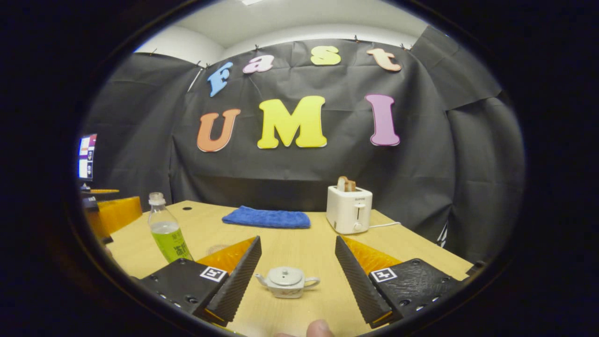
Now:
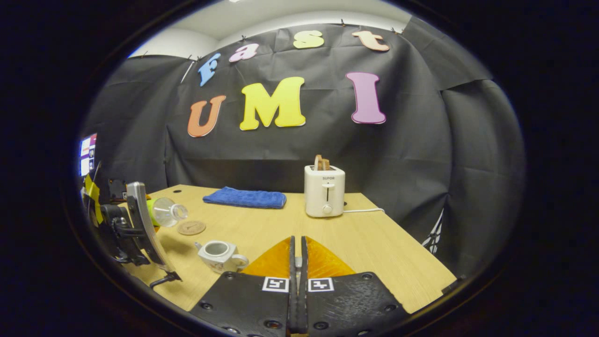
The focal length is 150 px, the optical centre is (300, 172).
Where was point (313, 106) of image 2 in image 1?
[333, 128]
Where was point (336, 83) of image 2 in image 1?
[355, 104]
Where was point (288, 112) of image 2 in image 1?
[309, 132]
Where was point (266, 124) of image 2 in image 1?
[286, 144]
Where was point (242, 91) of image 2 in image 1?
[260, 106]
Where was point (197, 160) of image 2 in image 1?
[208, 176]
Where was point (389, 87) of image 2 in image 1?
[401, 109]
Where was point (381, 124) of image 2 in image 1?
[395, 146]
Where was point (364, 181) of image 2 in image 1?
[377, 199]
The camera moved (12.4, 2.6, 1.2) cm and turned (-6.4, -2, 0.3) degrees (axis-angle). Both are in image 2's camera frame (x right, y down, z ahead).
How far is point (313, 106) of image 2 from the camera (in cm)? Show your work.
Same point in image 1: (333, 128)
Lens distortion: too large to triangulate
Depth by eye ≈ 64.0 cm
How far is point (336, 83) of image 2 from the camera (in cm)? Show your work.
Same point in image 1: (355, 104)
Lens distortion: too large to triangulate
Depth by eye ≈ 59.0 cm
